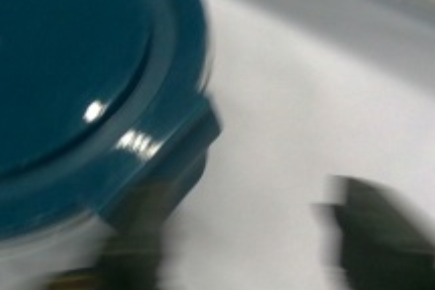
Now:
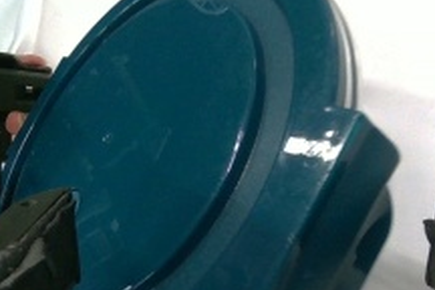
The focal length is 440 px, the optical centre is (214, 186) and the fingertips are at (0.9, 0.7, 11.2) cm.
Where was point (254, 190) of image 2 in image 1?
[123, 126]
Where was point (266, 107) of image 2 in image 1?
[148, 69]
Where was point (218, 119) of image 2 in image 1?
[110, 63]
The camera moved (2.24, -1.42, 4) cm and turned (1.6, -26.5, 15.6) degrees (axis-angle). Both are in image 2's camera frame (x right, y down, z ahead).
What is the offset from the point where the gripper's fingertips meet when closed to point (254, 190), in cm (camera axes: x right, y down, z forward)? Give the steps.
Same point in image 1: (123, 126)
Lens distortion: small
With the camera's turn undone = (123, 126) rotated by (-1.6, 26.5, -15.6) degrees = (316, 137)
Disparity in x = 316 − 254 = 62 px
Pixels from centre = 316 − 214 = 102 px
Depth = (focal length × move right − pixels from centre × move ahead) / disparity = (440 × 2.24 − 102 × 4) / 62 = (985.6 − 408) / 62 = 577.6 / 62 = 9.3 cm
Right of the camera = (x − centre x) × depth / focal length = (254 − 214) × 9.3 / 440 = 0.8 cm
Down from the camera = (y − centre y) × depth / focal length = (190 − 186) × 9.3 / 440 = 0.1 cm
Offset = (right, down, depth) − fingertips = (0.8, 0.1, 9.3) − (0.9, 0.7, 11.2) = (-0.1, -0.6, -1.9) cm
Is that point where the fingertips would close? maybe
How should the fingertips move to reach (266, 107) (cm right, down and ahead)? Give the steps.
Same point in image 1: (148, 69)
Lens distortion: small
With the camera's turn undone = (148, 69) rotated by (-1.6, 26.5, -15.6) degrees = (325, 74)
Disparity in x = 325 − 266 = 59 px
Pixels from centre = 325 − 214 = 111 px
Depth = (focal length × move right − pixels from centre × move ahead) / disparity = (440 × 2.24 − 111 × 4) / 59 = (985.6 − 444) / 59 = 541.6 / 59 = 9.2 cm
Right of the camera = (x − centre x) × depth / focal length = (266 − 214) × 9.2 / 440 = 1.1 cm
Down from the camera = (y − centre y) × depth / focal length = (107 − 186) × 9.2 / 440 = -1.7 cm
Offset = (right, down, depth) − fingertips = (1.1, -1.7, 9.2) − (0.9, 0.7, 11.2) = (0.2, -2.4, -2.0) cm
Is that point where the fingertips would close? no
